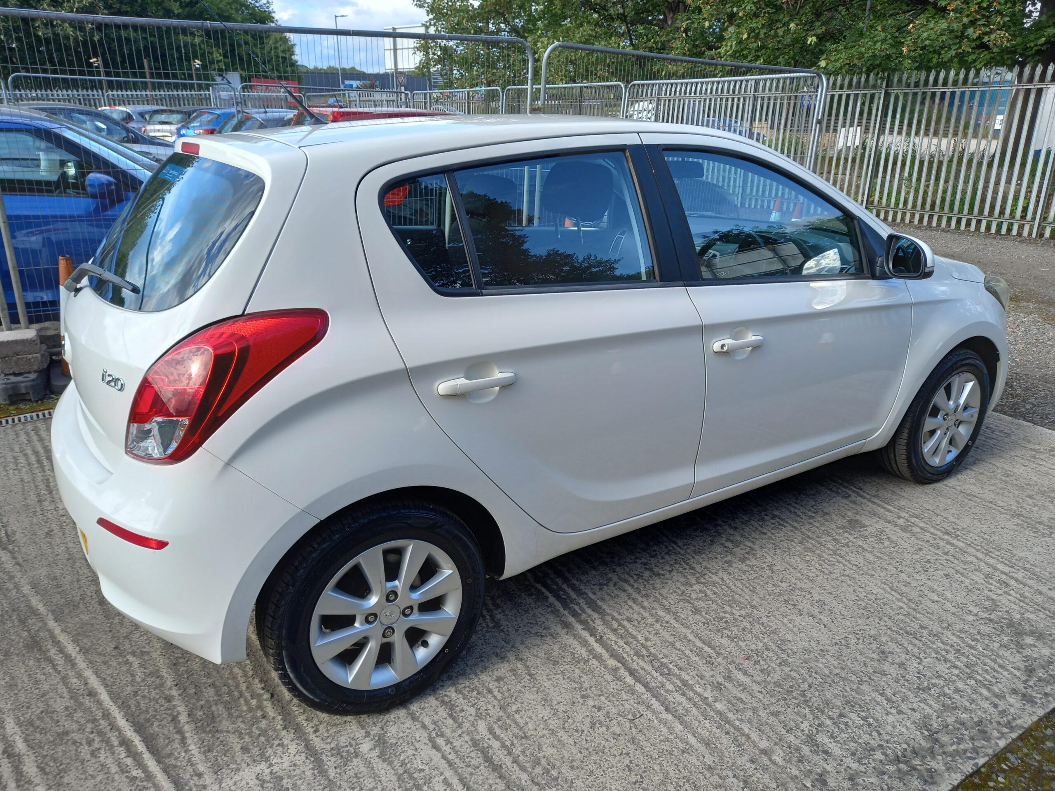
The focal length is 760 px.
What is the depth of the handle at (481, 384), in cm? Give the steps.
Edges: (437, 390), (515, 376)
Real size ≈ 19.7 cm
Size in pixels = √((515 - 437)² + (390 - 376)²) = 79 px
Depth = focal length · real size / size in pixels = 760 · 19.7 / 79 = 189.5 cm
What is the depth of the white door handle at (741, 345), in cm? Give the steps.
Edges: (712, 347), (763, 342)
Real size ≈ 16.1 cm
Size in pixels = √((763 - 712)² + (347 - 342)²) = 51 px
Depth = focal length · real size / size in pixels = 760 · 16.1 / 51 = 239.9 cm
